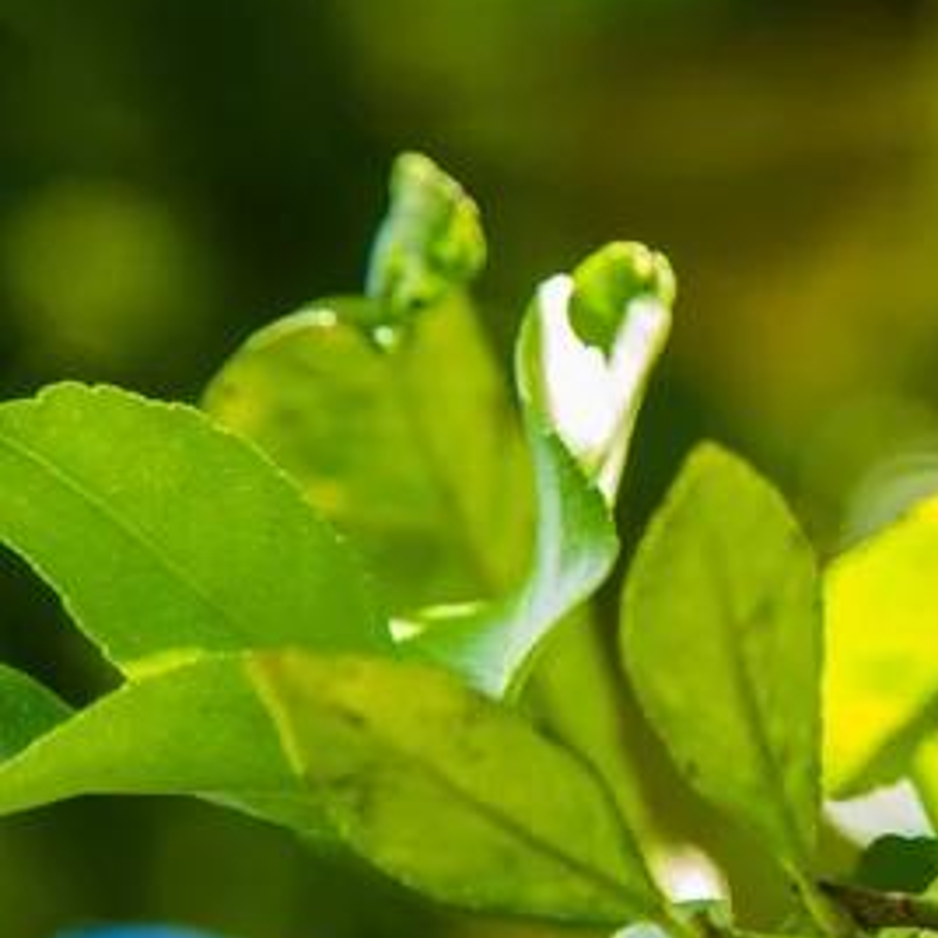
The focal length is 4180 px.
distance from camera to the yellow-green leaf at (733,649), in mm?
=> 349 mm.
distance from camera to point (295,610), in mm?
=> 380 mm.
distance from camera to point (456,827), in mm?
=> 339 mm.
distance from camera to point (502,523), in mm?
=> 473 mm.
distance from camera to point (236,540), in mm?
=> 380 mm.
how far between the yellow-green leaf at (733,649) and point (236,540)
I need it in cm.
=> 6 cm.
